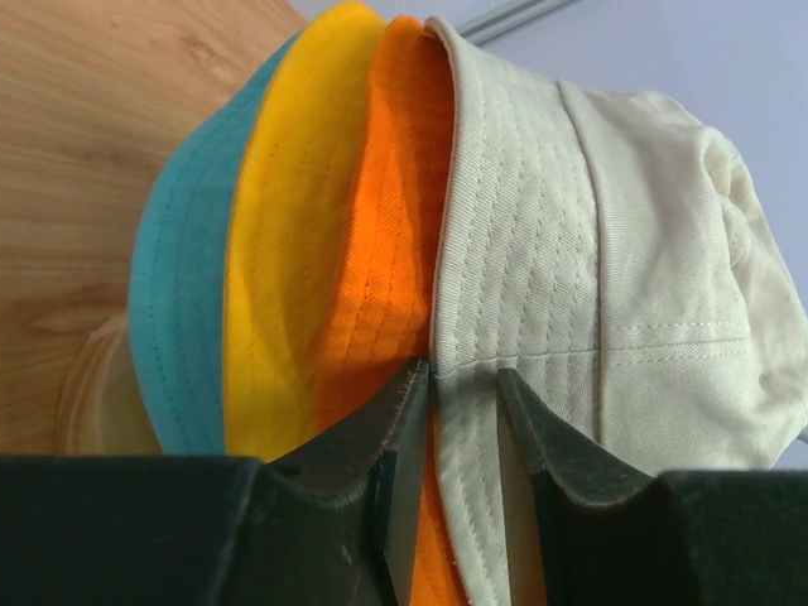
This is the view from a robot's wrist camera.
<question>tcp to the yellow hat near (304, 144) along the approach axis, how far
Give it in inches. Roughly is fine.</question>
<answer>2 in</answer>
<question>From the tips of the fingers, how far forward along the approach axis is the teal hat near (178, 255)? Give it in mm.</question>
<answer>27 mm</answer>
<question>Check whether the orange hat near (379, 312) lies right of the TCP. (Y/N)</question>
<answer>N</answer>
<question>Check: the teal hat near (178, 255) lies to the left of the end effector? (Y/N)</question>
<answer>Y</answer>
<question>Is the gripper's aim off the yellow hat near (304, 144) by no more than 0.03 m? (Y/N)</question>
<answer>N</answer>
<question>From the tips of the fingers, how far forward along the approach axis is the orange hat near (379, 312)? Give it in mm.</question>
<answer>5 mm</answer>
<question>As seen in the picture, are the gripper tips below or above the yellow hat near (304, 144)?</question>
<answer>below</answer>
